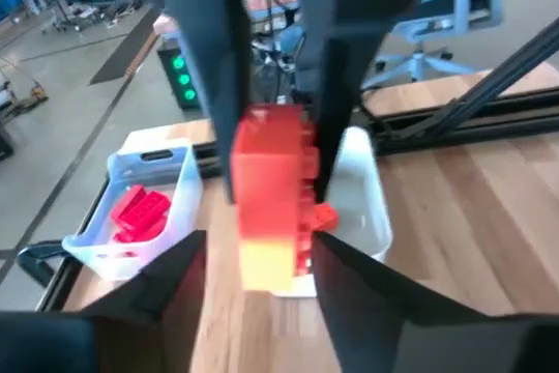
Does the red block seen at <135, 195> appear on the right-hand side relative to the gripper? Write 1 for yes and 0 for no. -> 0
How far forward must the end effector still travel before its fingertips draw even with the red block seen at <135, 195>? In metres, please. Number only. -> 0.379
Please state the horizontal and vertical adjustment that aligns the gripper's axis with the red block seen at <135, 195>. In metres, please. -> 0.161 left, then 0.127 down
